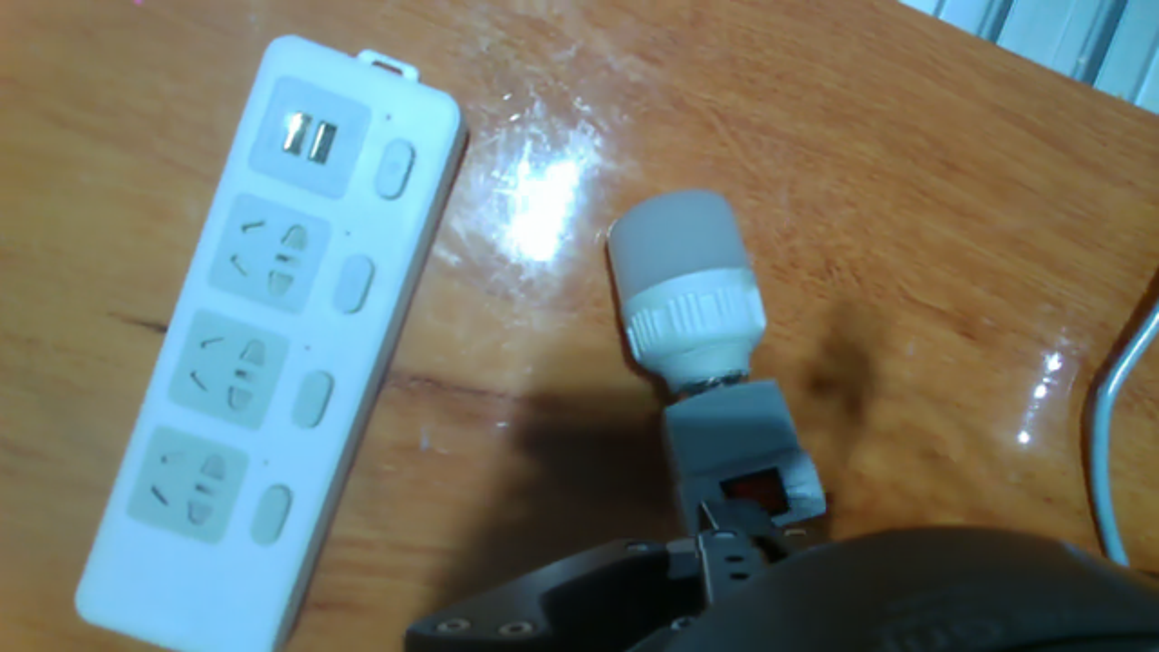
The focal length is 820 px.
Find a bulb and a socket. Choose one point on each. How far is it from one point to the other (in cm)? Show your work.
Bulb: at (685, 281), depth: about 27.0 cm
Socket: at (223, 383), depth: about 28.3 cm
Gap in the image plane: about 16.1 cm
Depth gap = 28.3 - 27.0 = 1.3 cm
Straight-line distance = sqrt(gap in the image plane^2 + depth gap^2) = sqrt(16.1^2 + 1.3^2) = 16.2 cm
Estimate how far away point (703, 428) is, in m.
0.261
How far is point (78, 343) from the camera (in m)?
0.309
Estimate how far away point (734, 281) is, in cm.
27.2
